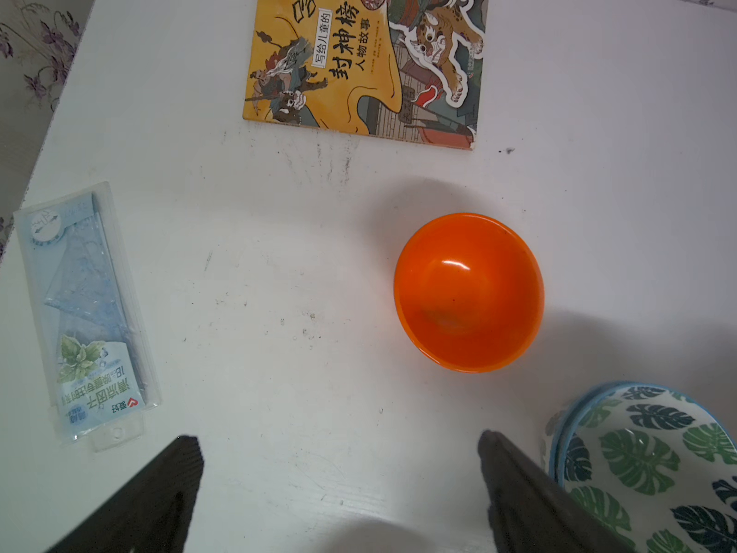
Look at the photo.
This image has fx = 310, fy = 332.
The distance from the leaf-print bowls seen at (652, 473) to the ruler packet seen at (87, 316) is 18.9 inches.
The distance of the book seen at (364, 67) from the bare white table seen at (288, 268) is about 7.9 inches.
The bare white table seen at (288, 268) is at a depth of 11.1 inches.
In the comparison between the ruler packet seen at (87, 316) and the book seen at (364, 67), the closer to the camera is the ruler packet.
The distance between the lens and the leaf-print bowls seen at (652, 473) is 10.3 inches.
From where the picture was taken, the point at (604, 306) is about 12.0 inches away.
